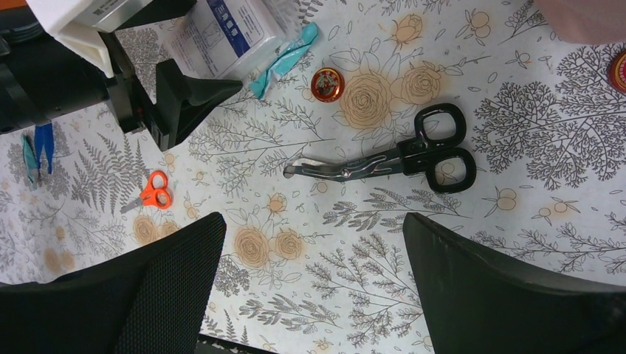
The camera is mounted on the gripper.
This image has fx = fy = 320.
Question: Jaw opening for the small round tin at column 327, row 82? Tell me briefly.
Answer: It measures about 26 millimeters.

Question: What is the direct line distance between the black scissors at column 420, row 153 and the small round tin at column 327, row 82? Tell me briefly.
Answer: ~87 millimeters

Question: What is the depth value of the black scissors at column 420, row 153? Tell me briefly.
Answer: Close to 226 millimeters.

Question: What depth does the camera see the small round tin at column 327, row 82 at? Tell me briefly.
Answer: Around 242 millimeters.

